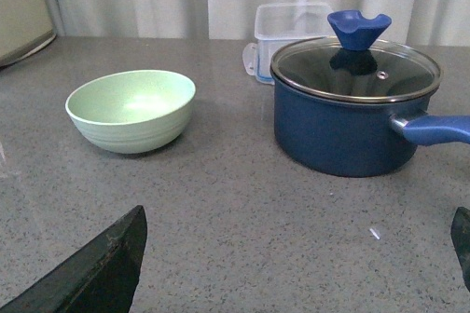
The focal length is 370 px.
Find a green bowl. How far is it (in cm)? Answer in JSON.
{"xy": [129, 112], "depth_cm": 44.8}
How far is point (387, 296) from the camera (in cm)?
24.8
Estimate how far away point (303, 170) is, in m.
0.368
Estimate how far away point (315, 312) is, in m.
0.239
